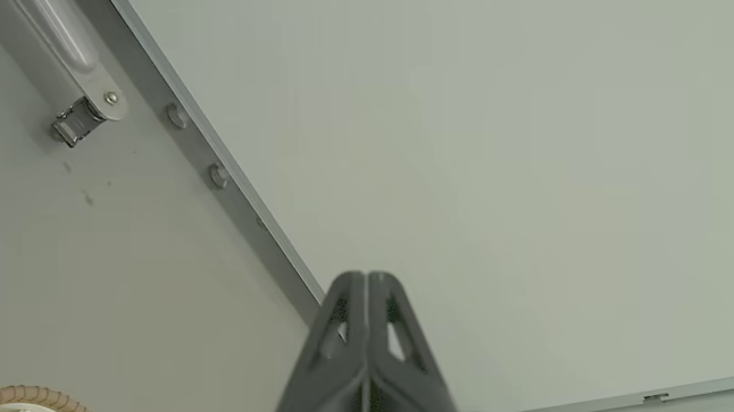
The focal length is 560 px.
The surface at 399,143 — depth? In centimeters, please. 70.0 centimeters
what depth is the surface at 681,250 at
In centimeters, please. 70.5 centimeters
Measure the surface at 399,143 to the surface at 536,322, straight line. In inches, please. 13.5 inches
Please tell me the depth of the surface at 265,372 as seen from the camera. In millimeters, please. 790 millimeters
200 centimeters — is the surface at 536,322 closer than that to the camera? yes
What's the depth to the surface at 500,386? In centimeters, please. 88.7 centimeters
